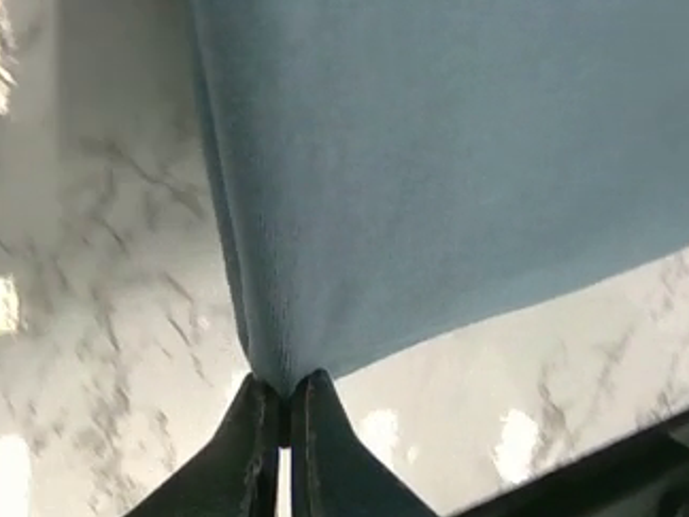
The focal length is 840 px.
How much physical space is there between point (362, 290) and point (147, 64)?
6.2 cm

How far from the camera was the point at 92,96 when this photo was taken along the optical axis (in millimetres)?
146

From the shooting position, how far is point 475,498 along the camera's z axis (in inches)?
11.43

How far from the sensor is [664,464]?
38.7 centimetres

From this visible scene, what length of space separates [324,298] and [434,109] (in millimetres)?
48

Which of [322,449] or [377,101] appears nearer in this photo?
[322,449]

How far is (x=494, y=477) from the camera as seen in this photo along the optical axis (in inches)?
11.46

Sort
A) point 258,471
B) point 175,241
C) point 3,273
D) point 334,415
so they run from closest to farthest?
point 258,471, point 334,415, point 3,273, point 175,241

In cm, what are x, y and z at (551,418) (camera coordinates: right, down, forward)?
(7.3, 5.7, 29.8)

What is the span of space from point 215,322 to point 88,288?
0.109ft

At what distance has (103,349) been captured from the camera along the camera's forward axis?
16.9cm

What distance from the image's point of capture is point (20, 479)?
0.553 feet

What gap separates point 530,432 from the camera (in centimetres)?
29.4

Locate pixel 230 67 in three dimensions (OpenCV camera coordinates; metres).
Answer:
(-0.021, -0.034, 0.150)

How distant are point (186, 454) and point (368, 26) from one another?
0.106 metres

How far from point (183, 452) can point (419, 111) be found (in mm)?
95

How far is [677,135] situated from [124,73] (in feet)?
0.524

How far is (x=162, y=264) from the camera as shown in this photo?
0.169 metres

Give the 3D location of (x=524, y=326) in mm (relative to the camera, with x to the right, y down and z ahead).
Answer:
(55, 21, 262)

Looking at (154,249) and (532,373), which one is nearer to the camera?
(154,249)

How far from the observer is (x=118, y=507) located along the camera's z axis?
0.618 feet

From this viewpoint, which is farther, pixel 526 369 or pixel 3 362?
pixel 526 369

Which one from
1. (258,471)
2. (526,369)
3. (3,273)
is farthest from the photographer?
(526,369)
